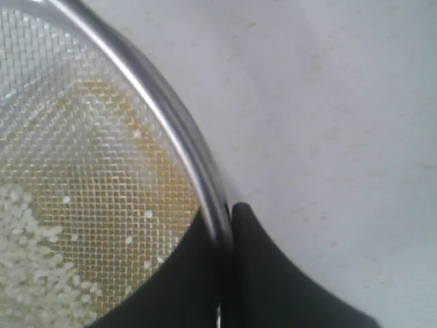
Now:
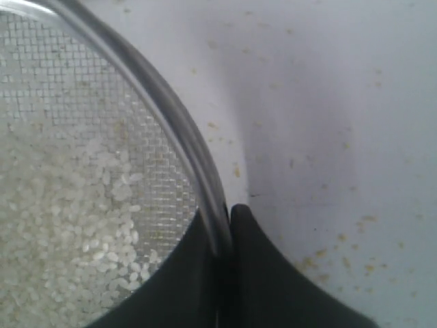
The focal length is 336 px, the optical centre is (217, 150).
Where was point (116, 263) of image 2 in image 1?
out of view
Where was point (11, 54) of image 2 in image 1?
out of view
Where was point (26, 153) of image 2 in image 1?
out of view
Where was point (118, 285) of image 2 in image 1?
out of view
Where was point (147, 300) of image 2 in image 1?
on the gripper
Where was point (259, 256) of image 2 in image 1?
on the gripper
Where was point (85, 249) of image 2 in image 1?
out of view
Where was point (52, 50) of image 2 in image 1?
out of view
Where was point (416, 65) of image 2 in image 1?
out of view
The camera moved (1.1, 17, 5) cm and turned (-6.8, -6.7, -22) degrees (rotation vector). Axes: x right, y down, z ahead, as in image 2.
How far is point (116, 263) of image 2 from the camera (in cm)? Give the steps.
In image 1: out of view, so can't triangulate
Depth by eye ≈ 13.2 cm
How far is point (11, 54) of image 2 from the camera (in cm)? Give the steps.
In image 1: out of view, so can't triangulate
Depth by eye ≈ 11.9 cm
